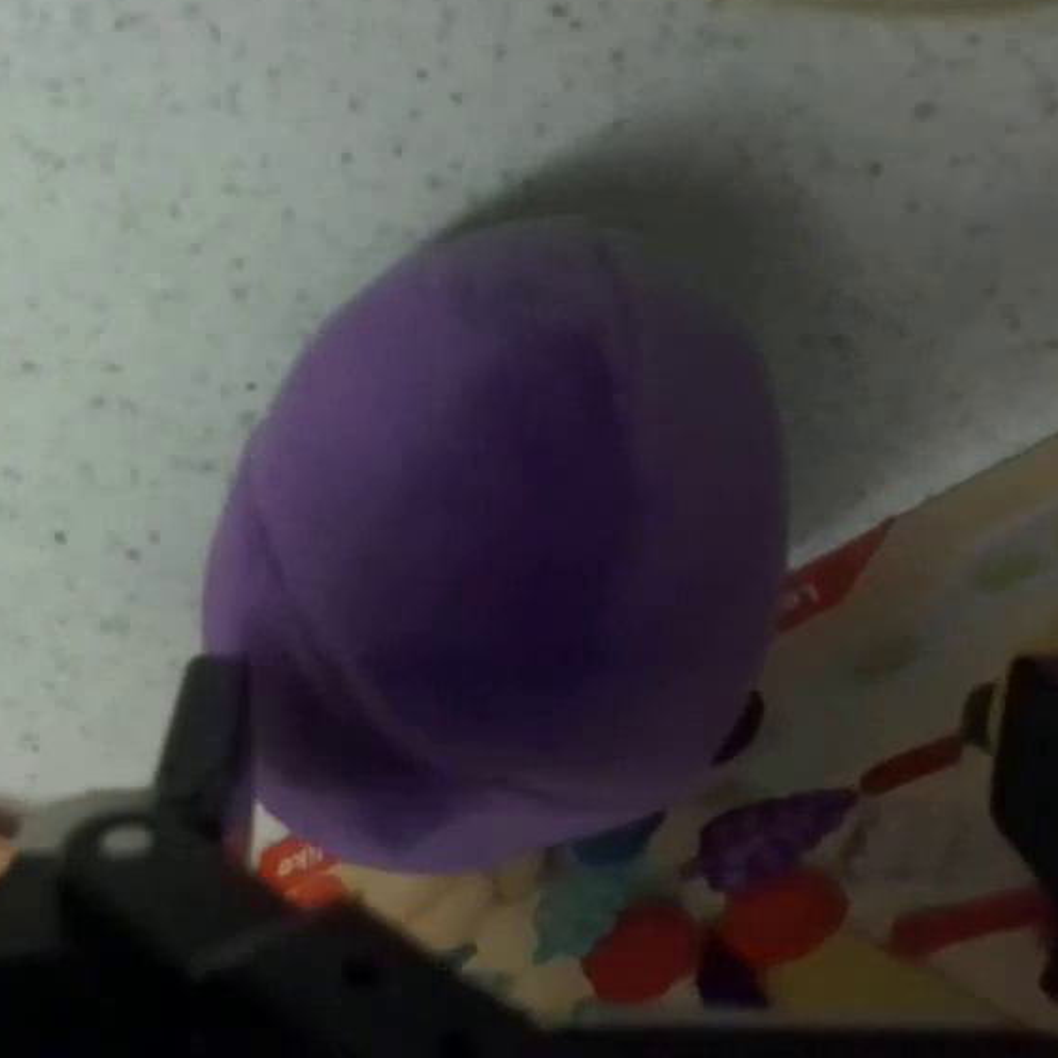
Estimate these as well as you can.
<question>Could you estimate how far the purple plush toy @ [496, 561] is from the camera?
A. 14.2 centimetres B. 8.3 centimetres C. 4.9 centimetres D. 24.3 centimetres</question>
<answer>A</answer>
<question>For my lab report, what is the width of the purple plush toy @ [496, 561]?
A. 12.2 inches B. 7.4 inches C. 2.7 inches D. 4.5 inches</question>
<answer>C</answer>
